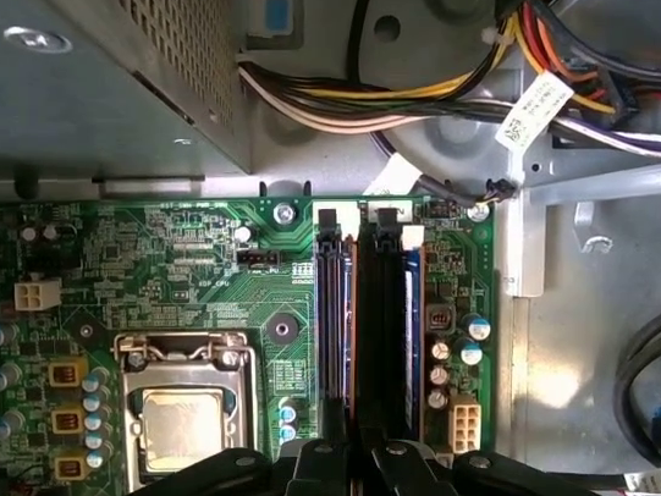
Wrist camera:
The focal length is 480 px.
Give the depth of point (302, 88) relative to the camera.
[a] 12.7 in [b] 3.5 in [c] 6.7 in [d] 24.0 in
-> [c]
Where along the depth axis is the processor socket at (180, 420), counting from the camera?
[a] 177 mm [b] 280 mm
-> [a]
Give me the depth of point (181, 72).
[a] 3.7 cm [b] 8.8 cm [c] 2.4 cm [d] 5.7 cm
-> [b]
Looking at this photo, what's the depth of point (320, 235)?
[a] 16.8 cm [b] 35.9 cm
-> [a]
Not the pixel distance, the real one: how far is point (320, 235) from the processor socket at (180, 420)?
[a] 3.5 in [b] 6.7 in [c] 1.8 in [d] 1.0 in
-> [a]
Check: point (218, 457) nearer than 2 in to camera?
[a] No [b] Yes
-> [a]
